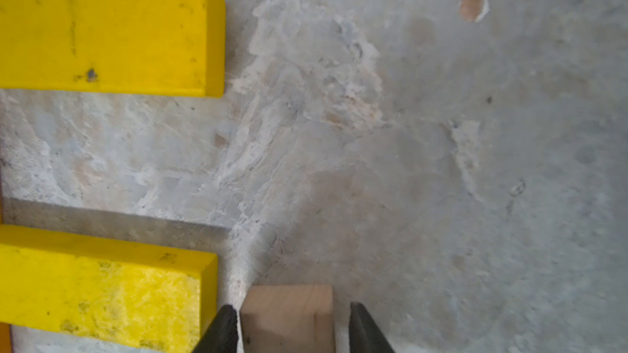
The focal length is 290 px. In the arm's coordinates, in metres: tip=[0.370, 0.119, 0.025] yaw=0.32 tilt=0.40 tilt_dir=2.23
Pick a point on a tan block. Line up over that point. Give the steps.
Tan block: pixel (290, 333)
Going straight down, the gripper lands at: (289, 317)
Gap right in the picture ≈ 0.001 m
Gap up in the picture ≈ 0.001 m
Picture right, in the arm's axes = (cos(yaw), sin(yaw)) = (cos(0.32), sin(0.32)) = (0.949, 0.315)
Picture up, in the arm's axes = (-sin(yaw), cos(yaw)) = (-0.315, 0.949)
Move = gap right × picture right + gap up × picture up = 0.001 × (0.949, 0.315) + 0.001 × (-0.315, 0.949) = (0.001, 0.001) m
Goal = tip + move = (0.370, 0.119) + (0.001, 0.001) = (0.371, 0.120) m
Distance to move = √(0.001² + 0.001²) = 0.001 m
Lined up before moving (within 0.02 m)? 0.001 < 0.02, so yes
